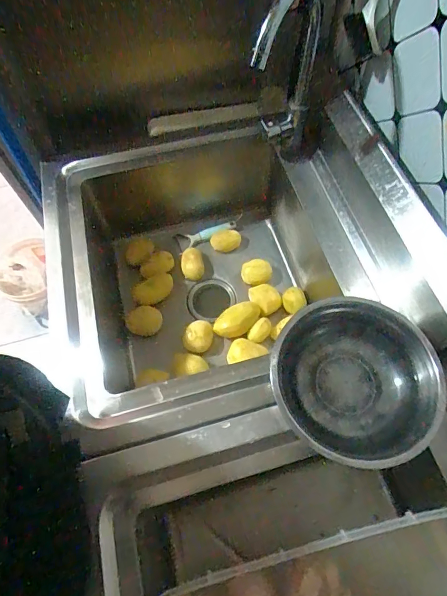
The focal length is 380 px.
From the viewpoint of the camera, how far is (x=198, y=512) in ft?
2.315

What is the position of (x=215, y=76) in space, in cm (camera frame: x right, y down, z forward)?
(-1.5, -42.7, 72.7)

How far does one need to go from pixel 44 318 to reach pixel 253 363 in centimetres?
118.6

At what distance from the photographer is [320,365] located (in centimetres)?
57.0

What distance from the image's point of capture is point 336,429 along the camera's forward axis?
0.528m

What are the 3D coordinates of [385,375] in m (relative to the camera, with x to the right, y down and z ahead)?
(0.236, 0.113, 0.554)

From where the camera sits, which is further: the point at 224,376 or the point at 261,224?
the point at 261,224

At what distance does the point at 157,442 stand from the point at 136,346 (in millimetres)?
350

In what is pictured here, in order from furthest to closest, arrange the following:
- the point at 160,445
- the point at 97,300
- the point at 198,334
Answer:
the point at 97,300
the point at 198,334
the point at 160,445

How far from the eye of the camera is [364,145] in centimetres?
63.5

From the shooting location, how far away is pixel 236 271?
0.930 metres

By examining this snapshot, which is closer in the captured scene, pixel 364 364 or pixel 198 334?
pixel 364 364

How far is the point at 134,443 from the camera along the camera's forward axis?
1.780ft

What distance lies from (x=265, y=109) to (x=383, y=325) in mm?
584

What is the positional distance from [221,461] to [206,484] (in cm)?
3.5

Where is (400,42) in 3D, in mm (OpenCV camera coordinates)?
(269, -388, 564)

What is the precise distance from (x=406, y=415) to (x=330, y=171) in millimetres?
461

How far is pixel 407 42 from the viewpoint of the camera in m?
0.552

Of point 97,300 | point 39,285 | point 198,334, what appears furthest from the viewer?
point 39,285

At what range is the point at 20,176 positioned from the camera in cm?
92.3

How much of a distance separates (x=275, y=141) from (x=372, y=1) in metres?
0.294

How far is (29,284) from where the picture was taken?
1361mm
